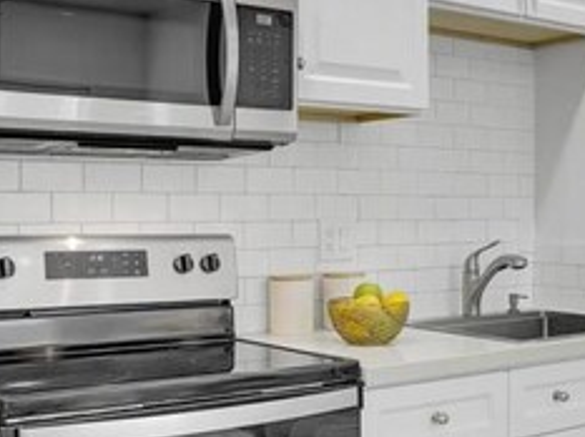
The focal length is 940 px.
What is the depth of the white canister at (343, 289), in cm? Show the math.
Edge pixels: (362, 271), (321, 328)
True size ≈ 20.0 cm
Size in the image = sqrt((362 - 321)^2 + (328 - 271)^2) = 70 px
Depth = focal length * true size / size in the image = 940 * 20.0 / 70 = 268.6 cm
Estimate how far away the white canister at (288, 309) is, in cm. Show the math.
Edge pixels: (291, 273), (291, 336)
True size ≈ 17.3 cm
Size in the image = 336 - 273 = 63 px
Depth = focal length * true size / size in the image = 940 * 17.3 / 63 = 258.1 cm
